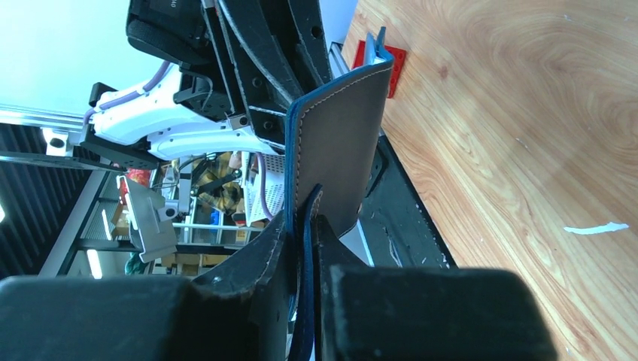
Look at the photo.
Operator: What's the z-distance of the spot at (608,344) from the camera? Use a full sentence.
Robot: Seen from the camera, the spot at (608,344) lies at a depth of 180mm.
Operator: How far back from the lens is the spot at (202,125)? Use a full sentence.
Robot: Along the camera's viewing axis, the spot at (202,125) is 462mm out.
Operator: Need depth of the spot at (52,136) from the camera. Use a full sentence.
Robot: The depth of the spot at (52,136) is 733mm.
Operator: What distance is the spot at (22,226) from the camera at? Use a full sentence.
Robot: The distance from the camera to the spot at (22,226) is 3488mm.
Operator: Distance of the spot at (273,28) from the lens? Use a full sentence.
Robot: Measured from the camera, the spot at (273,28) is 188mm away.
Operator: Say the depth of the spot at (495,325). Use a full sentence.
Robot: The distance from the camera to the spot at (495,325) is 30mm.
